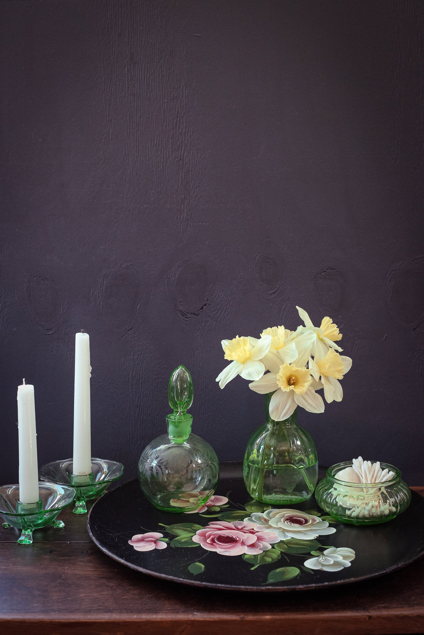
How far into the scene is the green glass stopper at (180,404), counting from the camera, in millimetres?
Approx. 936 mm.
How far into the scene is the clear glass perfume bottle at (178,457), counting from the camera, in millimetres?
Approx. 918 mm.
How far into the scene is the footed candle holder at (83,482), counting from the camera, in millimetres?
Approx. 964 mm.
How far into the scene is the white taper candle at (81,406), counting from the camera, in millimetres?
Approx. 971 mm.
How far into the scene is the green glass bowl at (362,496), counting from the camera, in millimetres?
Approx. 880 mm.
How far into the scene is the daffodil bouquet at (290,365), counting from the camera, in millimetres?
Approx. 927 mm.
